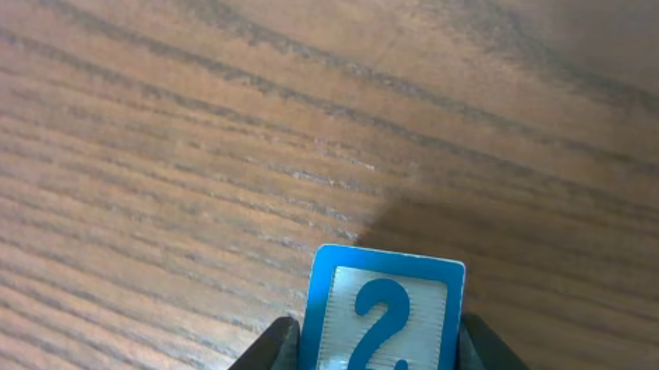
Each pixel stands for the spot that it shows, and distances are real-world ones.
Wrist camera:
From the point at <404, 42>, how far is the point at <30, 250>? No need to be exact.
13 cm
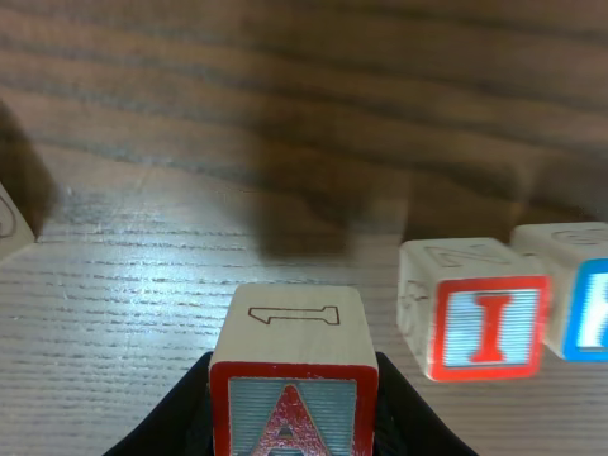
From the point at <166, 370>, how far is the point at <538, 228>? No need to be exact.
13 cm
